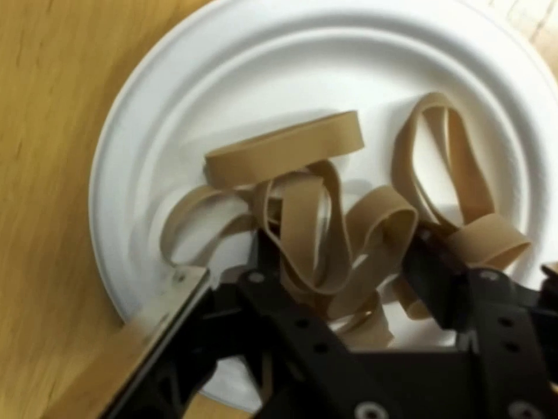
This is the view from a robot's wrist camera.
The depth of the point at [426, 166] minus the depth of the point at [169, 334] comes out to 5.8 cm.
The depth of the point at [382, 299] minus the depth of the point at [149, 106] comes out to 3.0 cm.
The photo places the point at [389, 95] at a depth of 14.9 cm.
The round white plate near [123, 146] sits 14.7 cm from the camera.
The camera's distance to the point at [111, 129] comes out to 14.3 cm.
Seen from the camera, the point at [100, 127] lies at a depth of 15.4 cm.
